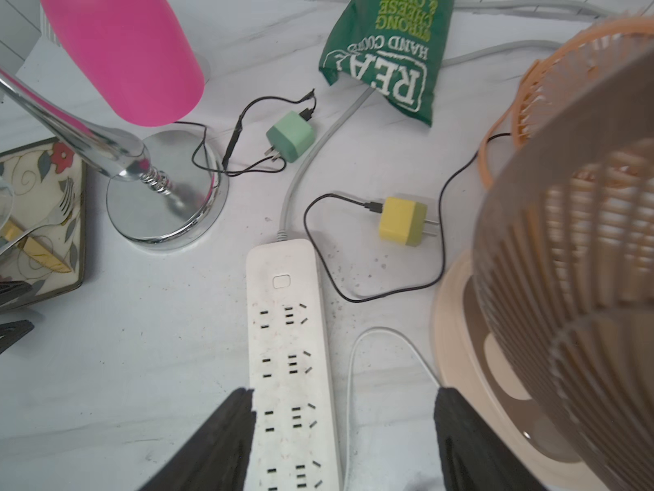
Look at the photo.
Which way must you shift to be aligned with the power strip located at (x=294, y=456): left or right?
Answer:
left
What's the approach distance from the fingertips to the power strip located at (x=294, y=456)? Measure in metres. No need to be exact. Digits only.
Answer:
0.08
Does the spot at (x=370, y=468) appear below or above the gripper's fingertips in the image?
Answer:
below
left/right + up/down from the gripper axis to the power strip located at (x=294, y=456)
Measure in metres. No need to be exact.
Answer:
0.05 left, 0.18 down
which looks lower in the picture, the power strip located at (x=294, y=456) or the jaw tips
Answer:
the power strip located at (x=294, y=456)
